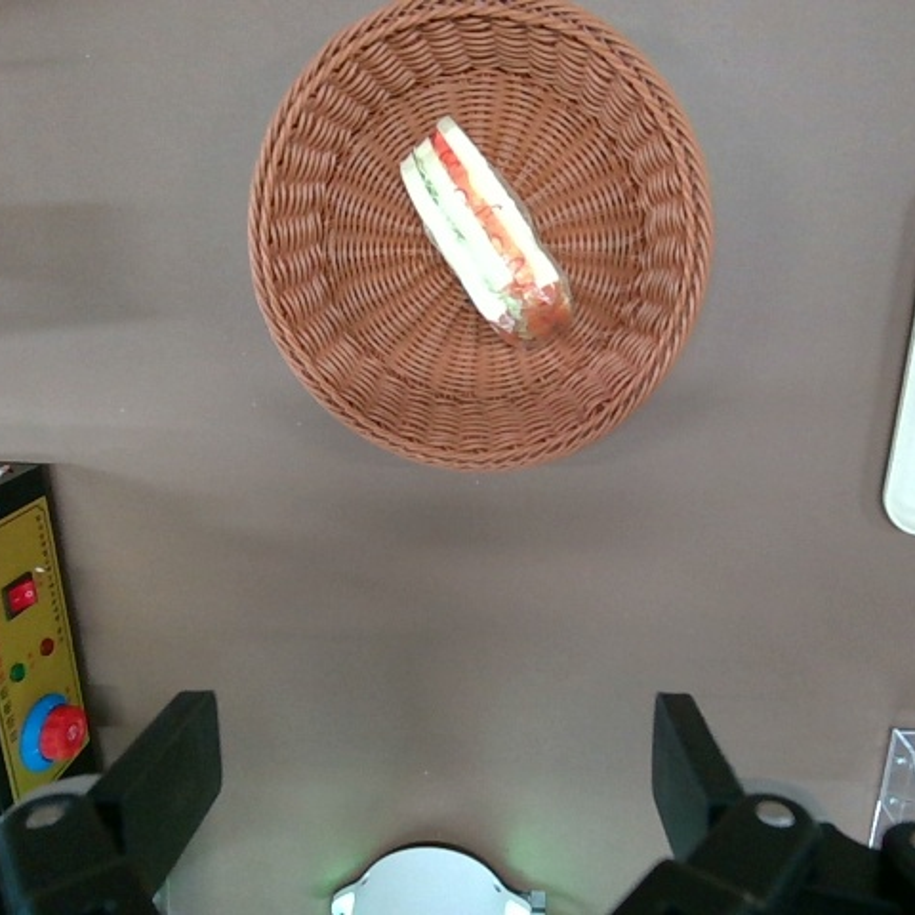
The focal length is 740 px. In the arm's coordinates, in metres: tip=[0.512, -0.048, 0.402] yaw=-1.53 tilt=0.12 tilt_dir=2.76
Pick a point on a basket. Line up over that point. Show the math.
Basket: pixel (561, 103)
Going straight down, the gripper lands at: (504, 391)
Error right in the image ≈ 0.040 m
Error up in the image ≈ 0.190 m
Image right, in the arm's axes = (cos(yaw), sin(yaw)) = (cos(-1.53), sin(-1.53)) = (0.041, -0.999)
Image up, in the arm's axes = (-sin(yaw), cos(yaw)) = (0.999, 0.041)
Move = error right × image right + error up × image up = 0.040 × (0.041, -0.999) + 0.190 × (0.999, 0.041) = (0.191, -0.032) m
New position = tip + move = (0.512, -0.048) + (0.191, -0.032) = (0.703, -0.080) m
Length of the move = √(0.191² + (-0.032)²) = 0.194 m
Lined up before moving (within 0.02 m)? 0.194 ≥ 0.02, so no
